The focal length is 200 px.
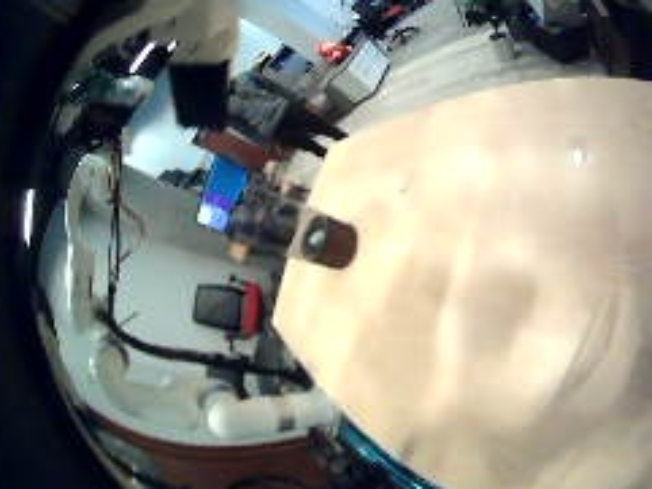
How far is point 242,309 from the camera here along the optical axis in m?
2.142

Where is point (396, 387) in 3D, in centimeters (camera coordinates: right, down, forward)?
(10.0, 24.4, 28.4)

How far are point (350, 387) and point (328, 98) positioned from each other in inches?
126.15

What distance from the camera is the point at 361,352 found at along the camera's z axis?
37.2 centimetres

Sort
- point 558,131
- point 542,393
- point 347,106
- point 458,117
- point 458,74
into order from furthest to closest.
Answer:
point 347,106 > point 458,74 > point 458,117 > point 558,131 > point 542,393

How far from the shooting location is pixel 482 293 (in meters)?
0.210

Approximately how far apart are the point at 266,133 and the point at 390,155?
139.4 centimetres

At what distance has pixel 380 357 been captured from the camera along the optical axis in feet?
1.082

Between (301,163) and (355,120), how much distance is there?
4.308ft

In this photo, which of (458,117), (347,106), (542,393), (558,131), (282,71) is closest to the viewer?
(542,393)

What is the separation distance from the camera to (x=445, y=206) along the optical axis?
295 mm

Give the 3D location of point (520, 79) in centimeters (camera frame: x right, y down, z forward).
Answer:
(119.4, -115.7, 66.2)

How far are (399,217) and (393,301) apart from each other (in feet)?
0.537

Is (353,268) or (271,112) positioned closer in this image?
(353,268)

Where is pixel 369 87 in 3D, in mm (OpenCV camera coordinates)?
(410, -1987, 2123)

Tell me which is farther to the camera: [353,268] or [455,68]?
[455,68]

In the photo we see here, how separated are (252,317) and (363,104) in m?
2.823

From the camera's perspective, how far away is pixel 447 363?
0.739 ft

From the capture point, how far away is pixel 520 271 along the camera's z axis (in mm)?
173

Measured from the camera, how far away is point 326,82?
229.0cm

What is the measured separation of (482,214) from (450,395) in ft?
0.899

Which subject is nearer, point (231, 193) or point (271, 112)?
point (271, 112)

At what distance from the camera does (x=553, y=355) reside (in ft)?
0.369
